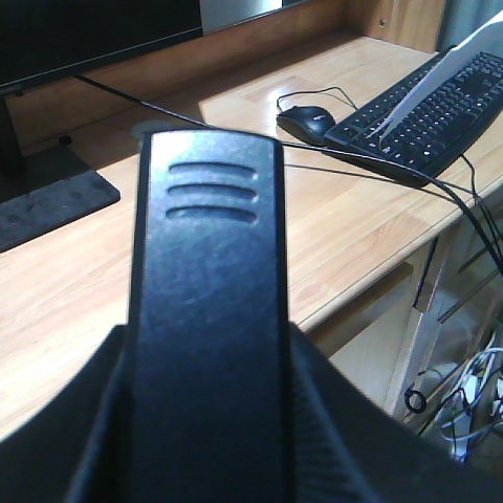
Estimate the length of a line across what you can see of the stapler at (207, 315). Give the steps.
True size ≈ 3.1 cm
Endpoints: (129, 315), (287, 315)
Apparent size = 287 - 129 = 158 px
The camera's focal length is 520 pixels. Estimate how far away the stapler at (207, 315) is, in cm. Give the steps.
Distance = focal length * true size / apparent size = 520 * 3.1 / 158 = 10.2 cm
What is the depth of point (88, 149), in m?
0.801
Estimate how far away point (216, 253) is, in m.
0.106
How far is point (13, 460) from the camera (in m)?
0.069
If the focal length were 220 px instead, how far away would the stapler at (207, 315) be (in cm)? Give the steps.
Distance = focal length * true size / apparent size = 220 * 3.1 / 158 = 4.3 cm
